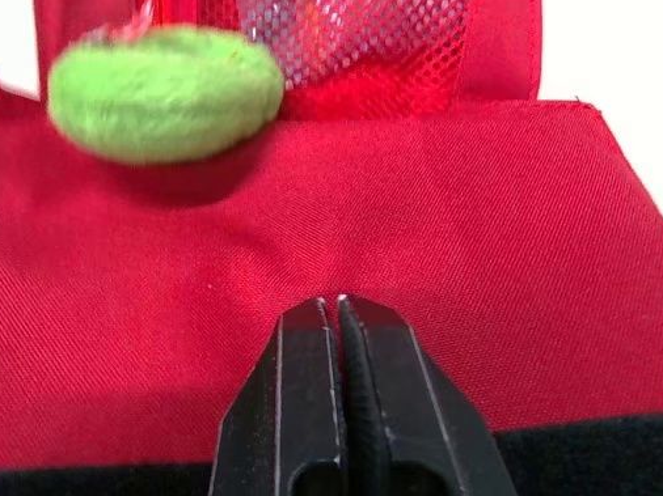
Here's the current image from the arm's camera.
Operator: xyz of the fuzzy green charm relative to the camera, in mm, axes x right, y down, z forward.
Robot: [-21, -41, 109]
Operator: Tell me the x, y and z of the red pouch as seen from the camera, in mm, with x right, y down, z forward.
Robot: [-36, 3, 106]
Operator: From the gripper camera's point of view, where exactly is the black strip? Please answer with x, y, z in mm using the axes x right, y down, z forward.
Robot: [50, 30, 76]
